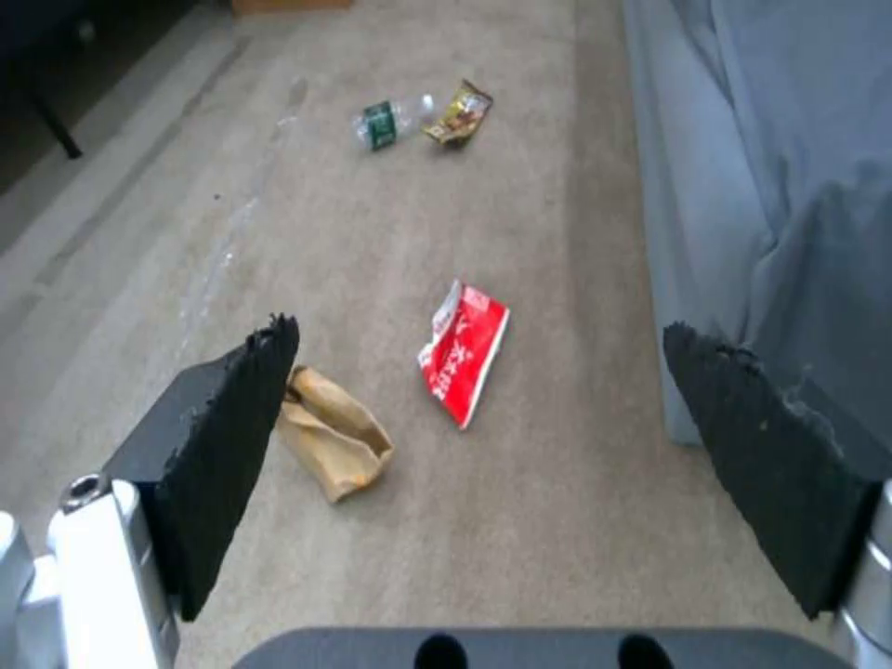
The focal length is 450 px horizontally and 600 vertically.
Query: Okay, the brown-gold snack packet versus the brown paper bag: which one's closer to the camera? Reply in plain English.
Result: Between the brown-gold snack packet and the brown paper bag, the one closer to the camera is the brown paper bag.
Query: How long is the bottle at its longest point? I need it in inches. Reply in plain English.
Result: The actual length of the bottle is close to 7.0 inches.
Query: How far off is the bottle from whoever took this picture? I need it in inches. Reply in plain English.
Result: The distance between the lens and the bottle is 36.5 inches.
